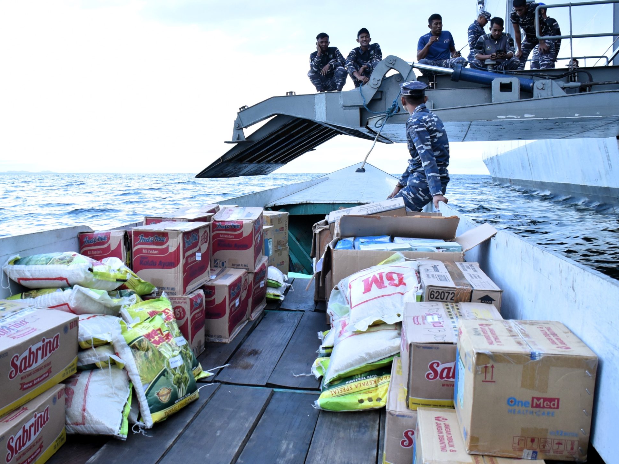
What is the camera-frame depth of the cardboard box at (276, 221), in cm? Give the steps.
Opposite edges: (263, 221), (288, 221)
Real span across the line of sight ≈ 27.0 cm
Apparent span = 288 − 263 = 25 px
Focal length ≈ 460 px
Depth = focal length × real span ÷ apparent span = 460 × 27.0 ÷ 25 = 496.8 cm
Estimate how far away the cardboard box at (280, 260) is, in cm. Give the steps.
Opposite edges: (287, 245), (287, 275)
Real span across the line of sight ≈ 33.0 cm
Apparent span = 275 − 245 = 30 px
Depth = focal length × real span ÷ apparent span = 460 × 33.0 ÷ 30 = 506.0 cm
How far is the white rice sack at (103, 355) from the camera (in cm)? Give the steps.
Opposite edges: (76, 363), (123, 361)
Real span across the line of sight ≈ 21.2 cm
Apparent span = √((123 − 76)² + (363 − 361)²) = 47 px
Depth = focal length × real span ÷ apparent span = 460 × 21.2 ÷ 47 = 207.5 cm
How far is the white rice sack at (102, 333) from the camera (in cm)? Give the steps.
Opposite edges: (78, 330), (121, 330)
Real span across the line of sight ≈ 19.9 cm
Apparent span = 121 − 78 = 43 px
Depth = focal length × real span ÷ apparent span = 460 × 19.9 ÷ 43 = 212.9 cm
